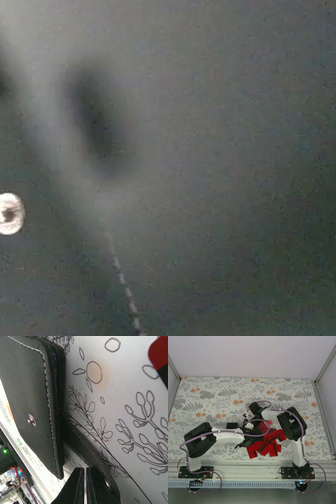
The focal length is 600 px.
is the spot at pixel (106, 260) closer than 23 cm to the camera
yes
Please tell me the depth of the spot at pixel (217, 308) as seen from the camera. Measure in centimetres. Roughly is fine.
12
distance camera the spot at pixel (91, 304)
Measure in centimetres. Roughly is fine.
13
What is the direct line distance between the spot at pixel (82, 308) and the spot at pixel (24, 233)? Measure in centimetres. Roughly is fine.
2
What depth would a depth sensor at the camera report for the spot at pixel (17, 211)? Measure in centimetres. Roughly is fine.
13
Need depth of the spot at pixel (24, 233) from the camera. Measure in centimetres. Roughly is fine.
13
